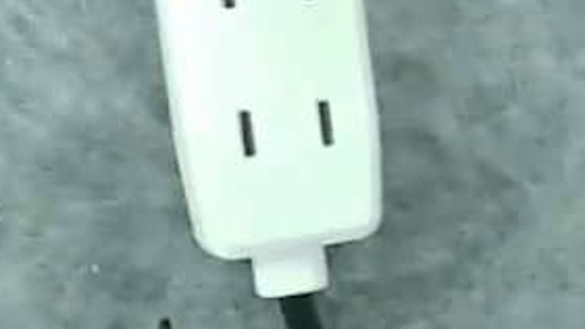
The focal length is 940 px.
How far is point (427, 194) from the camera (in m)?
0.17
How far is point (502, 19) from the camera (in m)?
0.17
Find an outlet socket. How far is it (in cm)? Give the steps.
Location: (267, 86)
Opposite edges: (171, 120), (375, 94)
Apparent size = sqrt((375 - 171)^2 + (120 - 94)^2) = 206 px
True size: about 3.1 cm
Depth = focal length * true size / apparent size = 940 * 3.1 / 206 = 14.1 cm
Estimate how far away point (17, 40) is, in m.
0.15
